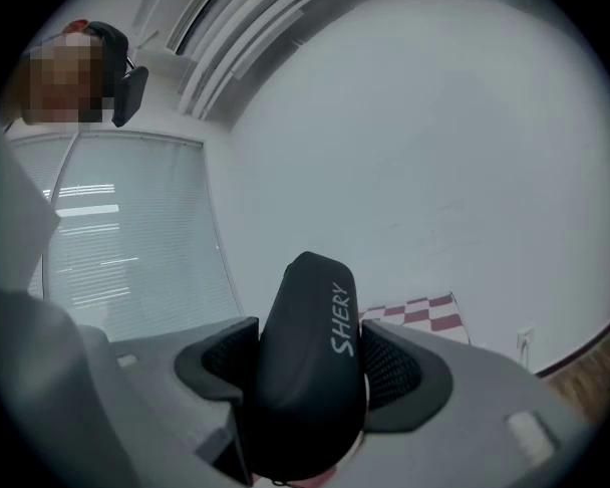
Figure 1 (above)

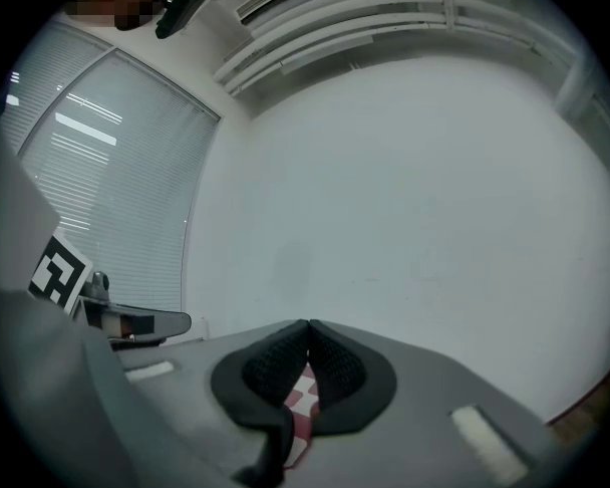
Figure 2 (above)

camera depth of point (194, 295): 29.1 inches
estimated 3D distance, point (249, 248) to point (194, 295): 16.8 inches
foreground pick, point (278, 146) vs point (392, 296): Point (392, 296)
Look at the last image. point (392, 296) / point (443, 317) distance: 8.0 inches
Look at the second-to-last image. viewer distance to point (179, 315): 24.4 inches
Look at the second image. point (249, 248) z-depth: 34.1 inches
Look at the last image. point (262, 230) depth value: 33.0 inches
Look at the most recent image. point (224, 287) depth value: 35.8 inches
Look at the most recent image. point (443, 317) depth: 14.8 inches
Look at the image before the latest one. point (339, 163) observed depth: 26.0 inches
